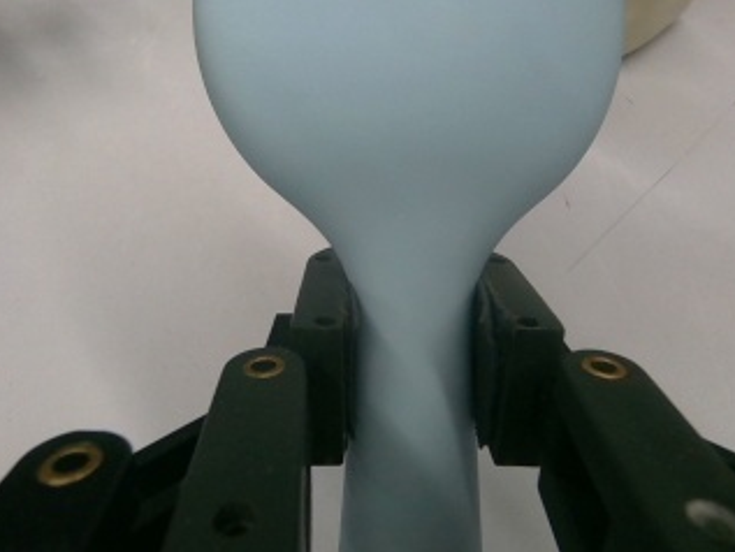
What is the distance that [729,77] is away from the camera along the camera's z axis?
0.822ft

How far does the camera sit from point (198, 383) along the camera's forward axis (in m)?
0.178

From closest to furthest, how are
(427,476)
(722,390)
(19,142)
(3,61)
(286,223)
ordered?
(427,476) < (722,390) < (286,223) < (19,142) < (3,61)

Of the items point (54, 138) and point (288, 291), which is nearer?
point (288, 291)

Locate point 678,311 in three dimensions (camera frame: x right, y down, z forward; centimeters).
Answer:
(11.3, 1.3, 18.3)

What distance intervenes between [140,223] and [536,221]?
0.170m

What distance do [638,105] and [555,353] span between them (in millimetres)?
220

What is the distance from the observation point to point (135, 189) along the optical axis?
232mm

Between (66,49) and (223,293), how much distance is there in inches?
8.38

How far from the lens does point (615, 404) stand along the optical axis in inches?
2.48

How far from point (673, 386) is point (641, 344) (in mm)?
17

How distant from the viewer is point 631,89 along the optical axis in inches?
9.82

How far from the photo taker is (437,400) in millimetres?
86

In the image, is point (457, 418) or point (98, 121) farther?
point (98, 121)

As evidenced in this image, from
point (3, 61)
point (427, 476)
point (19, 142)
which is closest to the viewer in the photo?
point (427, 476)

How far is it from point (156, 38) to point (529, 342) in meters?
0.311

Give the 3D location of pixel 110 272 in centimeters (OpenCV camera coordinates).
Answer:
(-10.6, -0.1, 20.7)

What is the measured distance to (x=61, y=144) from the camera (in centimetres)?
25.1

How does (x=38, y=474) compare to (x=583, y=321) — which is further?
(x=583, y=321)

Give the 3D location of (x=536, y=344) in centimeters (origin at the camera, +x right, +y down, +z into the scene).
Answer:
(2.4, 1.0, 7.2)

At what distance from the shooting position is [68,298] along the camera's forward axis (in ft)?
0.660

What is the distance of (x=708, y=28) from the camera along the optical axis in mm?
274
